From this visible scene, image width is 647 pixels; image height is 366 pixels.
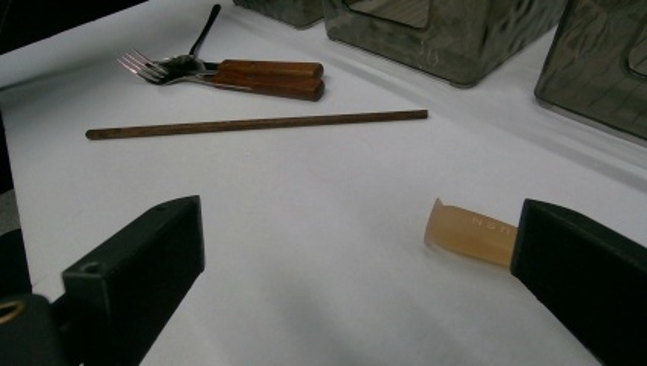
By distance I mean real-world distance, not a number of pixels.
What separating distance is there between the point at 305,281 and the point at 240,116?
14.3cm

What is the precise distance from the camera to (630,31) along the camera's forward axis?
0.485 feet

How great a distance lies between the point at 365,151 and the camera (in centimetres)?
19.5

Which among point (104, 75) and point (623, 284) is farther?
point (104, 75)

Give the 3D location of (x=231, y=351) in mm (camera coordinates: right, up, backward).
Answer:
(-37, -67, -132)

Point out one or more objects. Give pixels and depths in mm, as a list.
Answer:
- beige handle (469, 232): 138 mm

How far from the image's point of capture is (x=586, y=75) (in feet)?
0.56

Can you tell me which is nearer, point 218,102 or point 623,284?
point 623,284

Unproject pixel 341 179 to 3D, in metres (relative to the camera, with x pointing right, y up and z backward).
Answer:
(0.010, 0.002, -0.184)

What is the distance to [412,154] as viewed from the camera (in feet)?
0.61

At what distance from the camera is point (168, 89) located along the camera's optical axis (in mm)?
290

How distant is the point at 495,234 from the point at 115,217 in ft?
0.66

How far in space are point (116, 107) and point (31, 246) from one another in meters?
0.14

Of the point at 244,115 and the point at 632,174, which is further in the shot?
the point at 244,115

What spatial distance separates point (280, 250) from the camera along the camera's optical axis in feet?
0.53

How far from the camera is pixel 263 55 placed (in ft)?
0.99

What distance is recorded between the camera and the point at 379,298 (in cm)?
13.6

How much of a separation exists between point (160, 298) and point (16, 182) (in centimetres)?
24.6
